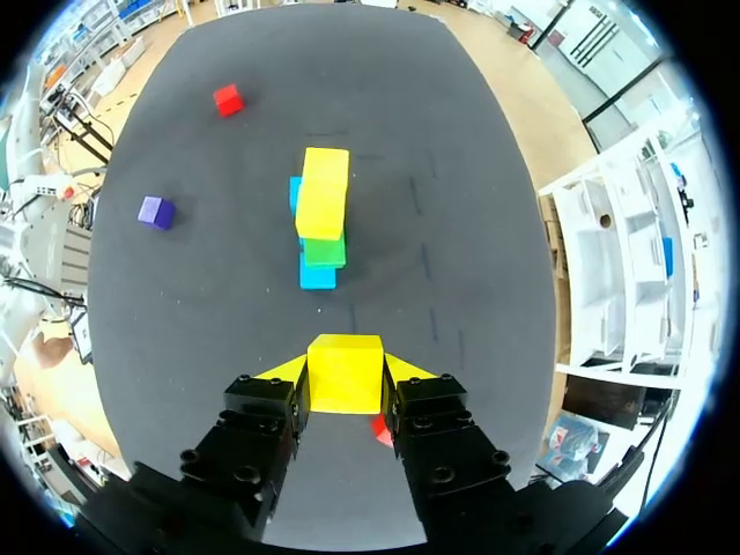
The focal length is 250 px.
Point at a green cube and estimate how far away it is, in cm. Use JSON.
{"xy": [322, 253], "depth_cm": 17.6}
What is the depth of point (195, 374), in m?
0.20
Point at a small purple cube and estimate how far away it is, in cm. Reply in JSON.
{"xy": [157, 211], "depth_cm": 19.1}
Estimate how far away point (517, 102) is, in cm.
127.9
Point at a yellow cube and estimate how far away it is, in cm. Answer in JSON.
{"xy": [322, 195], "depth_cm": 15.2}
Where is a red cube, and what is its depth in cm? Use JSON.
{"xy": [227, 97], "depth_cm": 22.1}
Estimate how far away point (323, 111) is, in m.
0.26
